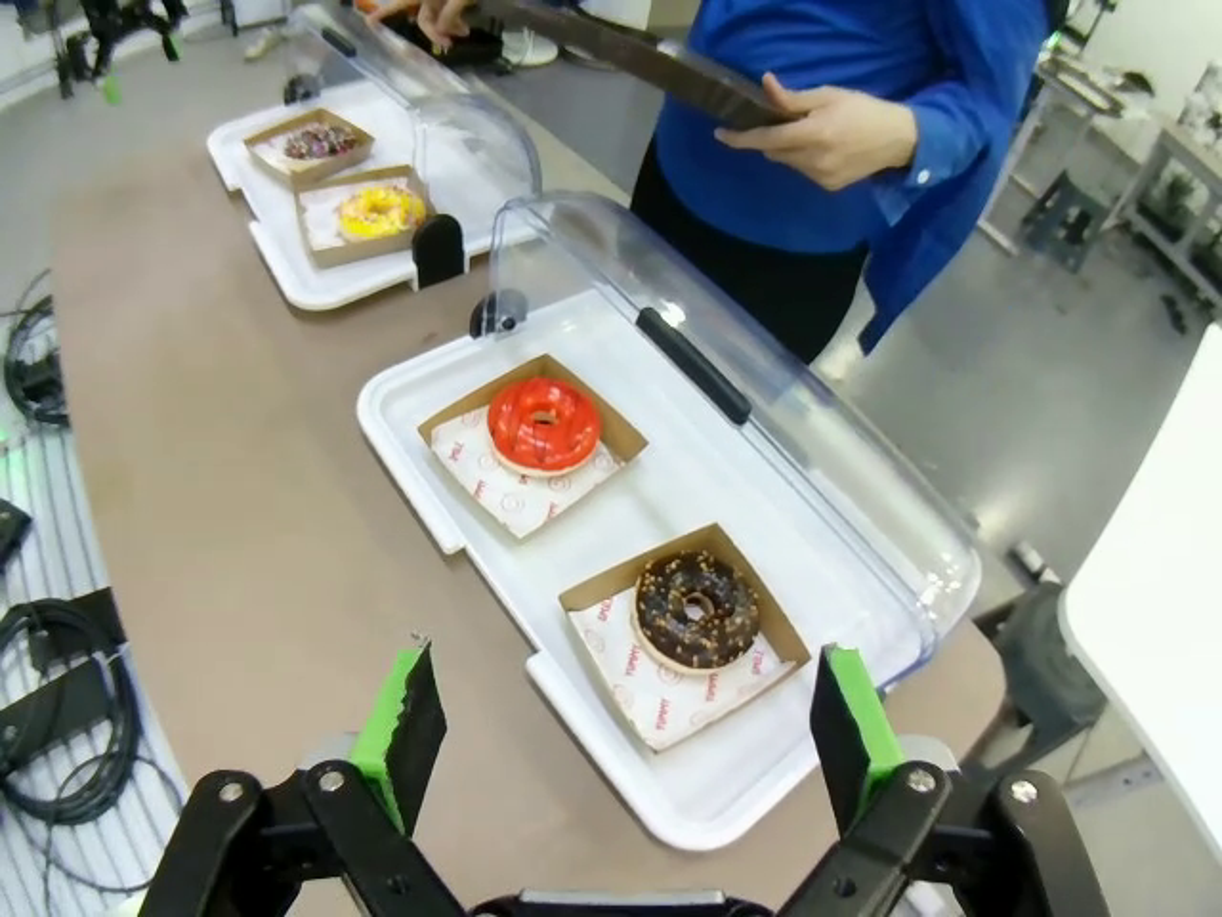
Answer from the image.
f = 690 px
Prompt: Which horizontal direction does the yellow donut at (379, 211) take toward the chocolate donut at (697, 610) in this image, right or left?
Response: Right.

Prompt: From this view, does the chocolate donut at (697, 610) appear narrower than 5.3 cm? True or false?
Response: False.

Prompt: If the fingers spread to 12 cm, is the red glazed donut at (545, 425) too wide for them? True or false?
Response: False.

Prompt: Which direction on screen, down or up, brings the red glazed donut at (545, 425) to the yellow donut at (379, 211)?
Response: Up.

Prompt: Imagine sliding the red glazed donut at (545, 425) to where the chocolate donut at (697, 610) is: how far left/right, up/down and forward/back does it go, by the camera's axes?
Response: Right 11.5 cm / down 13.7 cm / back 6.4 cm.

